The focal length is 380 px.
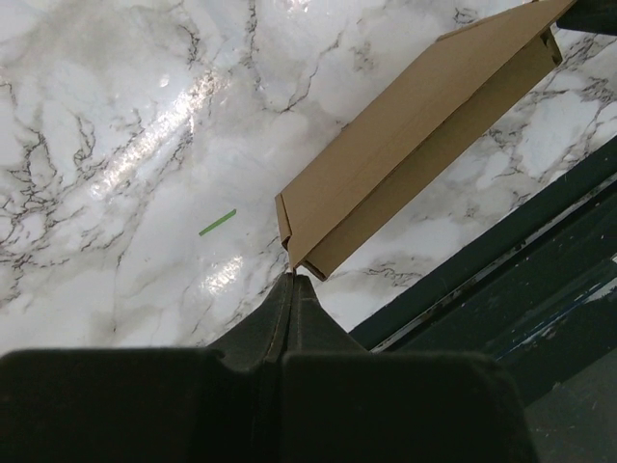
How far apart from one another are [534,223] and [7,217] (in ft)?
1.123

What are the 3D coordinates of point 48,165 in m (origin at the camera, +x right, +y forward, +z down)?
(-0.151, 0.216, -0.041)

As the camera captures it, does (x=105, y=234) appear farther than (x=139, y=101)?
Yes

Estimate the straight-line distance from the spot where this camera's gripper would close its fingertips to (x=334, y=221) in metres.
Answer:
0.029

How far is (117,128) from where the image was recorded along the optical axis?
0.213 meters

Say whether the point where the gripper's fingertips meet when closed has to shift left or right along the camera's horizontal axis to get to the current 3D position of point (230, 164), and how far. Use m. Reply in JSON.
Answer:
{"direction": "left", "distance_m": 0.042}

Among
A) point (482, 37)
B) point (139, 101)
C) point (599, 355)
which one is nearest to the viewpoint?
point (482, 37)

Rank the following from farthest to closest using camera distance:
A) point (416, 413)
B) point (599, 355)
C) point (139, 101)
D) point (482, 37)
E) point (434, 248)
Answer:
point (599, 355), point (434, 248), point (139, 101), point (482, 37), point (416, 413)

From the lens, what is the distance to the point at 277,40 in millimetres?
206

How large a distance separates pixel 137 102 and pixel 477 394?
0.227 meters

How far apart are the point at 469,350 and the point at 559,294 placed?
0.261 ft

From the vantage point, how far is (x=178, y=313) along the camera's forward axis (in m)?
0.257

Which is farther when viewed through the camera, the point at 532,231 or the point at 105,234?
the point at 532,231

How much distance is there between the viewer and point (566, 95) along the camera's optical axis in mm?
232

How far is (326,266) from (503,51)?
0.346 ft

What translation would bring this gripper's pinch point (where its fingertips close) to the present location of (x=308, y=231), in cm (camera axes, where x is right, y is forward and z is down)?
(0.6, 0.3, -2.1)

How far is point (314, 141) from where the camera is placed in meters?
0.227

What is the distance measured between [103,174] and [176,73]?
7.3cm

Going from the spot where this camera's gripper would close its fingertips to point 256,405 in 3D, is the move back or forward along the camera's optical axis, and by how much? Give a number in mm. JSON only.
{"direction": "back", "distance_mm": 98}

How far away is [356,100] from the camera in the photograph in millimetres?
221

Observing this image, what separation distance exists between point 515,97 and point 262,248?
162mm

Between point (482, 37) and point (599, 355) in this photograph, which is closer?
point (482, 37)

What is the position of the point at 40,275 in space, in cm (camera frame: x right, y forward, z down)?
(-17.2, 23.8, 2.5)

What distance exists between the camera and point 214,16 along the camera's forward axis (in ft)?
0.652

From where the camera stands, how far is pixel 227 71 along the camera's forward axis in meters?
0.209

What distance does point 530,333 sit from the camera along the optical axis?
29.3cm

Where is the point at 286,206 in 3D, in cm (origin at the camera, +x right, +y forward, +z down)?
(-1.3, 20.0, -1.5)
